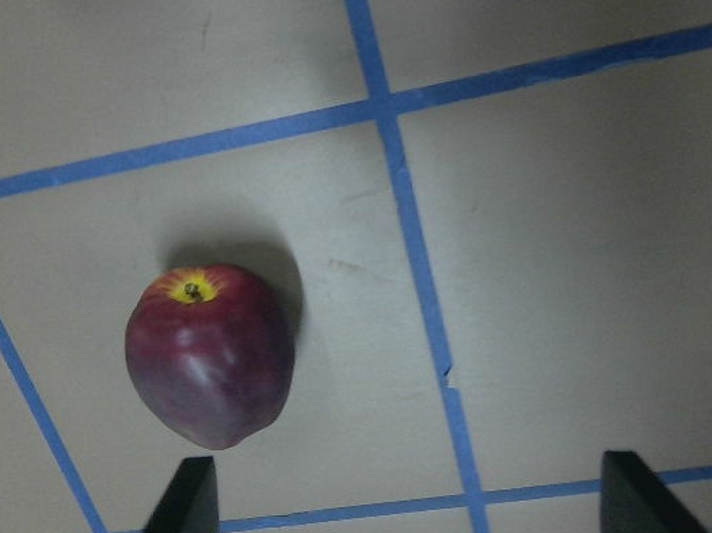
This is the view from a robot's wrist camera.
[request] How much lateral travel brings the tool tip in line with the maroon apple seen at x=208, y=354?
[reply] Left 3.1 inches
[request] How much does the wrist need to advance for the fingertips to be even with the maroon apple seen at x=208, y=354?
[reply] Roughly 4.4 inches
